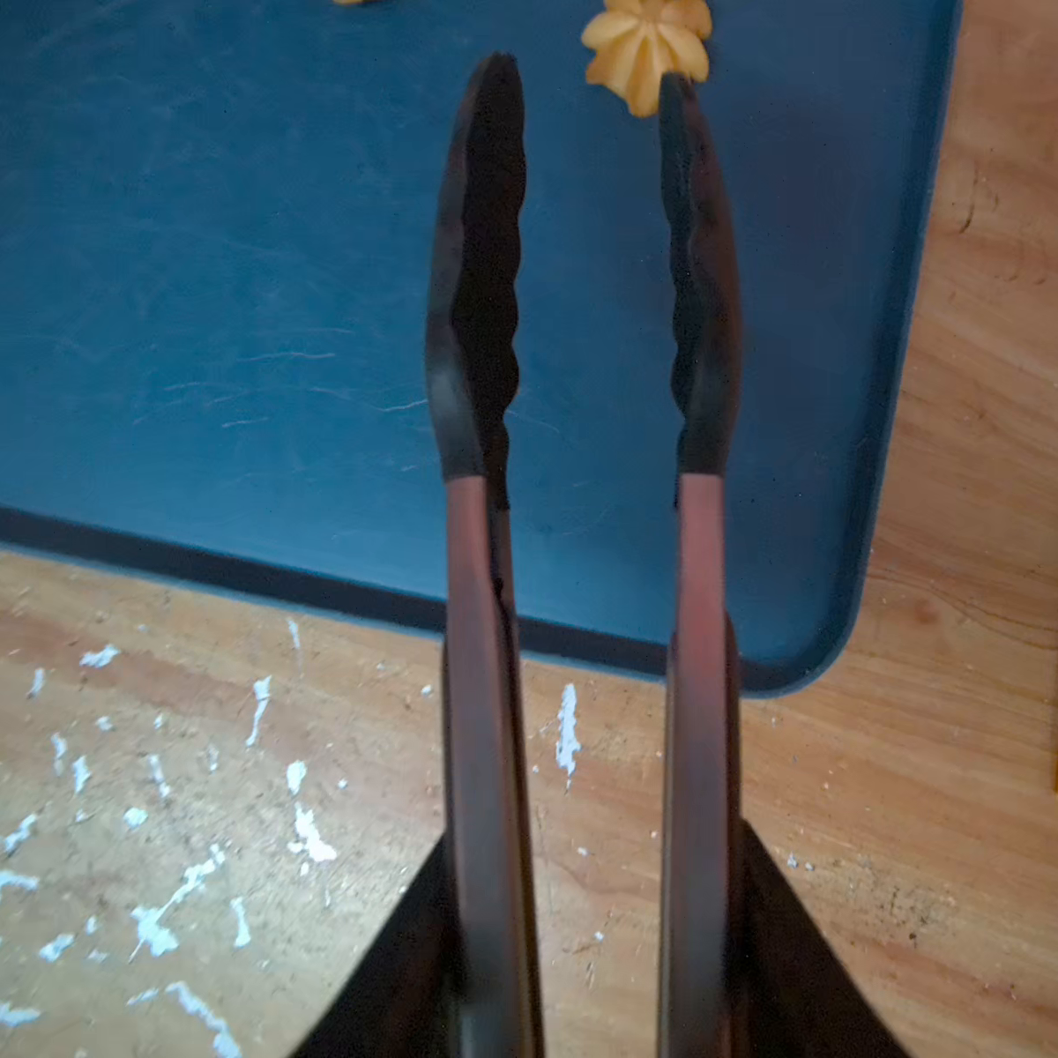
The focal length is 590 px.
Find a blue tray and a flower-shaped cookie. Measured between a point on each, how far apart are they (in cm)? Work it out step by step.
Blue tray: at (167, 174), depth ≈ 19.5 cm
Flower-shaped cookie: at (644, 38), depth ≈ 19.7 cm
Gap in the image plane ≈ 16.3 cm
Depth gap = 19.7 - 19.5 = 0.2 cm
Distance = √(gap in the image plane² + depth gap²) = √(16.3² + 0.2²) = 16.3 cm
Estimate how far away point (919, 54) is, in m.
0.217
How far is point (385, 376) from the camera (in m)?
0.200
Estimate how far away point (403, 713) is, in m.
0.201
